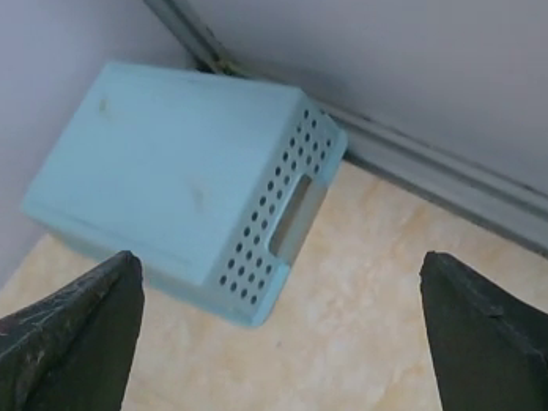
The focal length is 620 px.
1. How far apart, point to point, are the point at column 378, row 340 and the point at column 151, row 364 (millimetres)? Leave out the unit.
217
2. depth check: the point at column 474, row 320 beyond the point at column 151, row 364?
no
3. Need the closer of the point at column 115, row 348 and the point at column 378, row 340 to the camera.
point at column 115, row 348
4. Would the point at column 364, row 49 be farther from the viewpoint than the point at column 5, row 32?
no
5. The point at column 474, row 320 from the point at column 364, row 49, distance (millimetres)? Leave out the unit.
420
